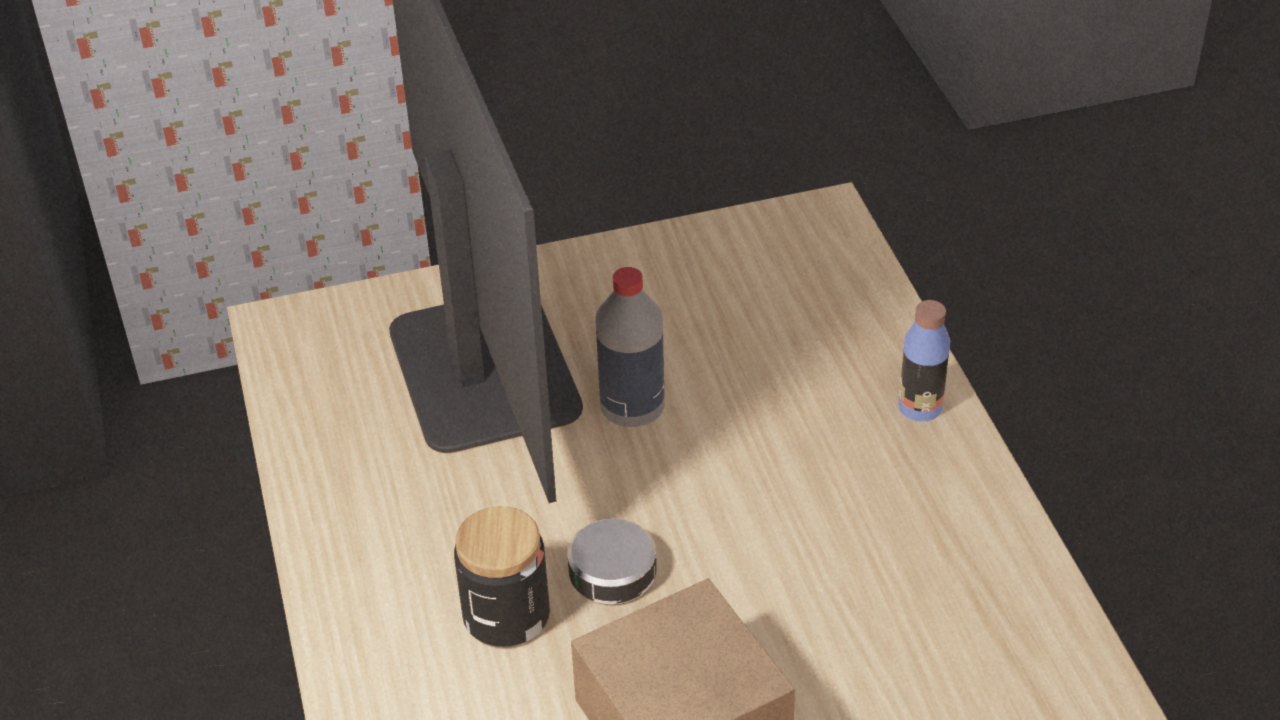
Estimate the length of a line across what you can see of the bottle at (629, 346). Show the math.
Actual size ≈ 6.7 cm
Opposite edges: (597, 348), (663, 345)
Size in the image = √((663 − 597)² + (348 − 345)²) = 66 px
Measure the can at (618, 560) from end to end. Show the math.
Actual size ≈ 8.3 cm
Opposite edges: (568, 563), (655, 559)
Size in the image = √((655 − 568)² + (563 − 559)²) = 87 px
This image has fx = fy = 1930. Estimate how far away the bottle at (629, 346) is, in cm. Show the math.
Distance from the camera = focal length × actual size ÷ size in the image = 1930 × 6.7 ÷ 66 = 195.9 cm
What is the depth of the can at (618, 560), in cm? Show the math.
Distance from the camera = focal length × actual size ÷ size in the image = 1930 × 8.3 ÷ 87 = 184.1 cm
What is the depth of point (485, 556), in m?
1.742
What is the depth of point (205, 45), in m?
2.608
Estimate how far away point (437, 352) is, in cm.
209.2
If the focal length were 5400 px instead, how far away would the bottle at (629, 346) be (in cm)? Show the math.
Distance from the camera = focal length × actual size ÷ size in the image = 5400 × 6.7 ÷ 66 = 548.2 cm
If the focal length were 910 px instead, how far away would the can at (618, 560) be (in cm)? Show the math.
Distance from the camera = focal length × actual size ÷ size in the image = 910 × 8.3 ÷ 87 = 86.8 cm
